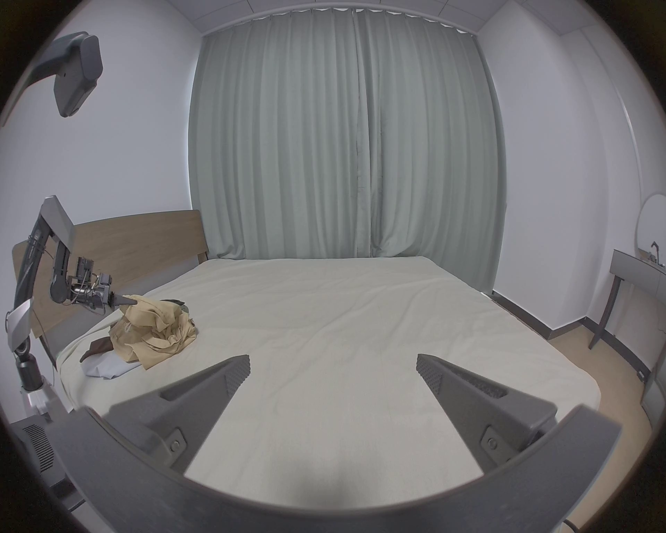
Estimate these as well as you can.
> I want to know how far the spot at (238, 277) is from the camera. Give it in centimeters.
106.0 centimetres.
> Give me the depth of the spot at (358, 157). Give it in centimeters.
121.4 centimetres.
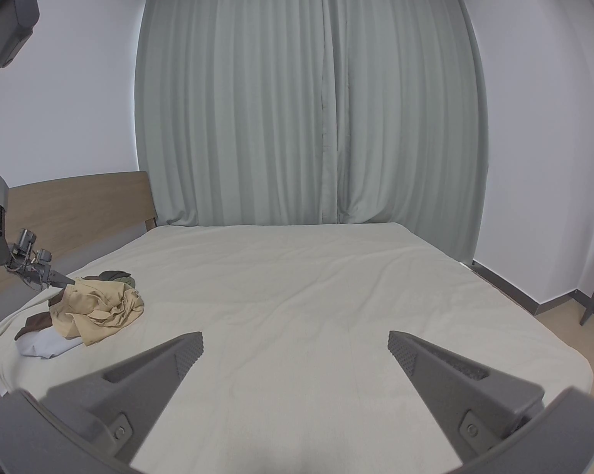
> I want to know how far the spot at (219, 257) is from the camera. Give it in centimeters.
91.6 centimetres.
> Give me the depth of the spot at (330, 414). Give it in centimeters.
26.6 centimetres.
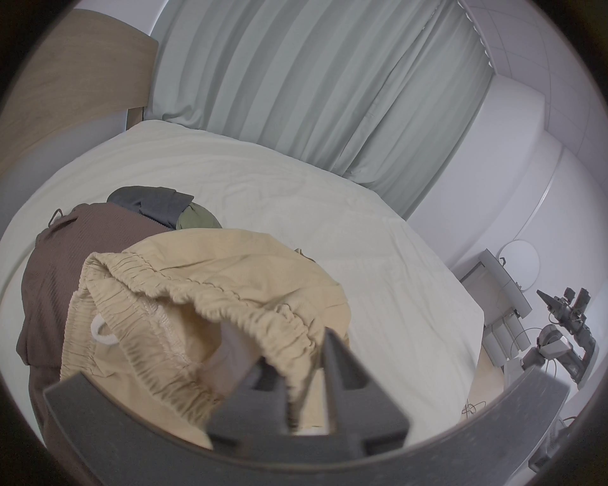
> I want to know how far the spot at (281, 127) is from the camera. Give it in centimeters.
93.9 centimetres.
> Give me the depth of the spot at (395, 140). Give it in centimeters.
117.6 centimetres.
